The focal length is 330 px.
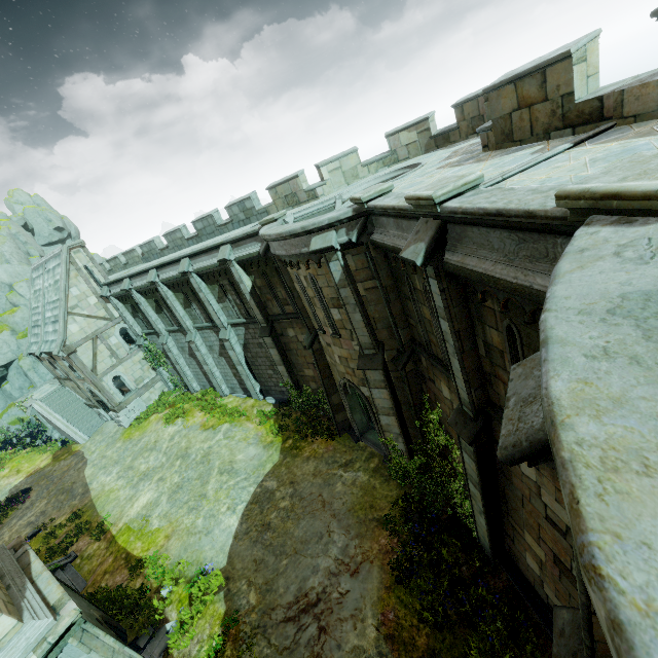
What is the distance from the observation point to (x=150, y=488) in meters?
18.0

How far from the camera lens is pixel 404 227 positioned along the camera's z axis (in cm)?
721

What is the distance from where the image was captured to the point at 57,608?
7.73 meters

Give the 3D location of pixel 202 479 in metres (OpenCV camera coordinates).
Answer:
(-6.56, 7.78, 17.00)

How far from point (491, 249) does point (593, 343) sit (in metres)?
3.47

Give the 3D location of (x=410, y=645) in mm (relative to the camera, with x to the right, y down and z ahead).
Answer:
(2205, 8528, 8875)

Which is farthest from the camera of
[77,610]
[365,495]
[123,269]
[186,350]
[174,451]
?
[123,269]

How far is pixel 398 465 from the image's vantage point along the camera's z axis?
1216 cm

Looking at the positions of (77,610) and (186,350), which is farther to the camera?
(186,350)

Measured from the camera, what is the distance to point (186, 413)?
76.5 feet

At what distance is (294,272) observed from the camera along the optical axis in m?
12.1

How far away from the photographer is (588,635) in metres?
3.07

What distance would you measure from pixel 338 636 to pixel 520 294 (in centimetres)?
1108

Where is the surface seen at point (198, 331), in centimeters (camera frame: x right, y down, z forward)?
(-880, 17, 2225)

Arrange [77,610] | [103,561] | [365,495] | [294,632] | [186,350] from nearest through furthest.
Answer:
[77,610]
[294,632]
[365,495]
[103,561]
[186,350]

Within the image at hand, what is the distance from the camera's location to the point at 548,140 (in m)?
7.19

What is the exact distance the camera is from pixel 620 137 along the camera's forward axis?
522 centimetres

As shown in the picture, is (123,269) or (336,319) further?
(123,269)

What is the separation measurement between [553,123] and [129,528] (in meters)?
22.1

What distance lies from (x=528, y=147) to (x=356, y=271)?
510 centimetres

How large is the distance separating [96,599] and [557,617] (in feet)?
54.1

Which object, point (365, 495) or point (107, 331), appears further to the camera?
point (107, 331)

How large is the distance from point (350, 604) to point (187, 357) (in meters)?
19.6
